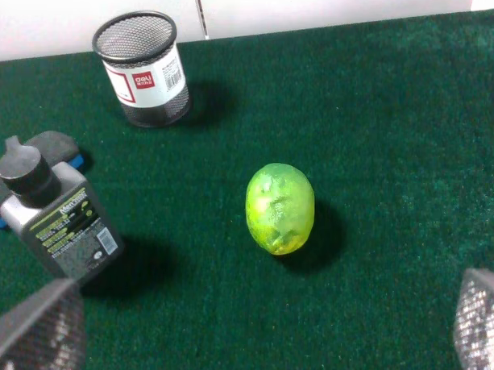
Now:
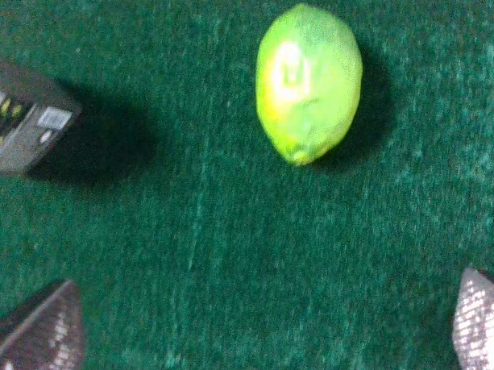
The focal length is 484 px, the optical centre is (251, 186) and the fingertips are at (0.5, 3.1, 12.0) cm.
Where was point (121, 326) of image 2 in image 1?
out of view
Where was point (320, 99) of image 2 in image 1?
[285, 198]
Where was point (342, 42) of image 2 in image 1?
[297, 173]
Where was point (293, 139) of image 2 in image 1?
[269, 226]
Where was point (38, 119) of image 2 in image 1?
[98, 232]
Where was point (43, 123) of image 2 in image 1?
[100, 239]
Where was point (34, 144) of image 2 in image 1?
[89, 257]
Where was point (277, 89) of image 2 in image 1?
[257, 198]
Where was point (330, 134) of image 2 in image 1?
[296, 223]
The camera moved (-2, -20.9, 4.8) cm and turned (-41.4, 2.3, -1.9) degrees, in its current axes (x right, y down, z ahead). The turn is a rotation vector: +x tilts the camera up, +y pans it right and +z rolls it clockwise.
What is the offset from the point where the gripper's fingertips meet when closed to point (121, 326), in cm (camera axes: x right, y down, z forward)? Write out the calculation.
Match in image 1: out of view, so can't triangulate
Depth by eye ≈ 32.7 cm
Right of the camera = (x − centre x) × depth ÷ focal length = (121 − 251) × 32.7 ÷ 484 = -8.8 cm
Down from the camera = (y − centre y) × depth ÷ focal length = (326 − 186) × 32.7 ÷ 484 = 9.5 cm
From the fingertips = (right, down, depth) − fingertips = (-8.8, 9.5, 32.7) − (0.5, 3.1, 12.0) = (-9.3, 6.4, 20.7) cm
Between the fingers? no
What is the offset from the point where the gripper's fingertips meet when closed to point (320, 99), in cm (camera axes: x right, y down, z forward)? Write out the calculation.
Match in image 1: (285, 198)
Lens distortion: small
With the camera's turn undone = (285, 198) rotated by (41.4, -2.3, 1.9) degrees = (279, -218)
Parallax in y = -218 − 99 = -317 px
Pixels from centre = -218 − 186 = -404 px
Depth = (focal length × move down − pixels from centre × move ahead) ÷ parallax = (484 × (-20.9) − (-404) × 4.8) ÷ (-317) = (-10115.6 − (-1939.2)) ÷ (-317) = -8176.4 ÷ (-317) = 25.8 cm
Right of the camera = (x − centre x) × depth ÷ focal length = (320 − 251) × 25.8 ÷ 484 = 3.7 cm
Down from the camera = (y − centre y) × depth ÷ focal length = (99 − 186) × 25.8 ÷ 484 = -4.6 cm
From the fingertips = (right, down, depth) − fingertips = (3.7, -4.6, 25.8) − (0.5, 3.1, 12.0) = (3.2, -7.7, 13.8) cm
Between the fingers? no
